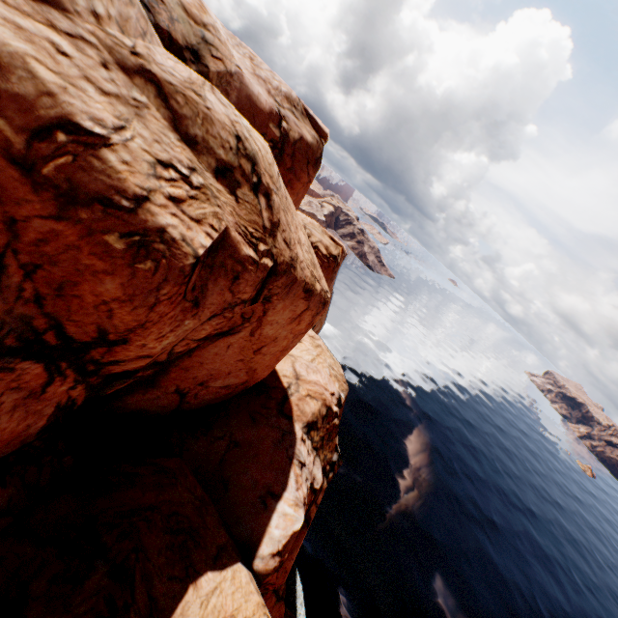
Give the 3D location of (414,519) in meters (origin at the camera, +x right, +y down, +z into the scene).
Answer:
(14.06, 27.93, 41.09)

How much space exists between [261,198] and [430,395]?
2954 inches

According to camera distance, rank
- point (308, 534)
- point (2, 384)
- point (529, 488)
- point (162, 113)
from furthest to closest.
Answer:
point (529, 488) > point (308, 534) > point (162, 113) > point (2, 384)

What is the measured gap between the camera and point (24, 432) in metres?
7.35

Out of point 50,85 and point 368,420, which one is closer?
point 50,85

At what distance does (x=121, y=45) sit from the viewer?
292 inches

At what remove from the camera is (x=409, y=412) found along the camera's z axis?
6184 cm

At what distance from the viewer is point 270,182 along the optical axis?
39.5ft

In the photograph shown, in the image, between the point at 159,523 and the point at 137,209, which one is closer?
the point at 137,209

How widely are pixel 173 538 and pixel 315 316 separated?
1134 cm

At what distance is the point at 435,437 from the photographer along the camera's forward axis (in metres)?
61.1

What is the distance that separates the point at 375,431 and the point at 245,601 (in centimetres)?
4141

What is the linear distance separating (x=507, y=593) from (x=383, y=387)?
32.9 metres

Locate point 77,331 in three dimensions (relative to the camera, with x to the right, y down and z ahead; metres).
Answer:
(-5.07, 0.50, 6.78)

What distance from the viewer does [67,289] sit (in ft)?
20.1

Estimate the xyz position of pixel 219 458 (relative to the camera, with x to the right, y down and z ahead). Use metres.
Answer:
(-4.58, 7.66, 15.86)

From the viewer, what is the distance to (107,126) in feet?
20.9

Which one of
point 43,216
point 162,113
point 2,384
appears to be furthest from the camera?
point 162,113

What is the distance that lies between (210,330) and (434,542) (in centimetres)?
4635

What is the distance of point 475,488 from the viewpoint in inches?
2229

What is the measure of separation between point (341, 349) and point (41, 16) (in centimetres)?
6014

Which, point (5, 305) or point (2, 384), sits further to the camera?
point (2, 384)

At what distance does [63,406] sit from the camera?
7879 mm
